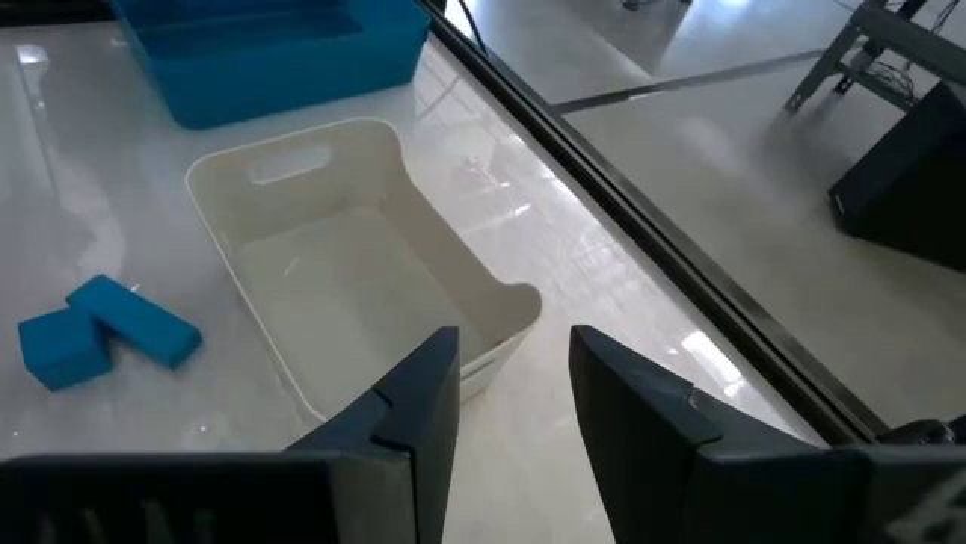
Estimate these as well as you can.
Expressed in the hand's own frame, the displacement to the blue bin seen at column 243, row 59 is 8 inches left, 3 inches up and 13 inches forward.
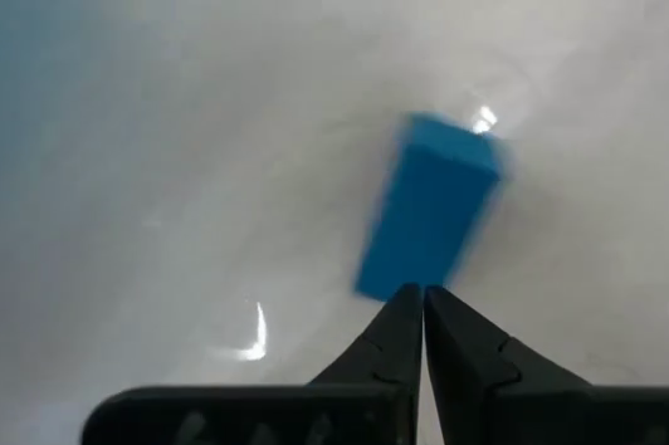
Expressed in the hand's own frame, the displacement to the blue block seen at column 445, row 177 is 0 inches right, 1 inch up and 1 inch forward.
